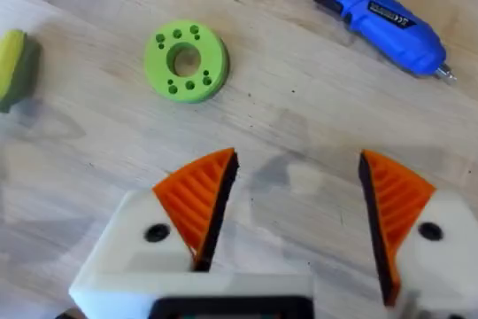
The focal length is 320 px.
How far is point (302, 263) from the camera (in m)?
0.365
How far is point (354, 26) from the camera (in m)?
0.339
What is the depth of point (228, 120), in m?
0.368
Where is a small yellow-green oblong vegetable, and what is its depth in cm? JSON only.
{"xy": [13, 58], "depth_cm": 34.8}
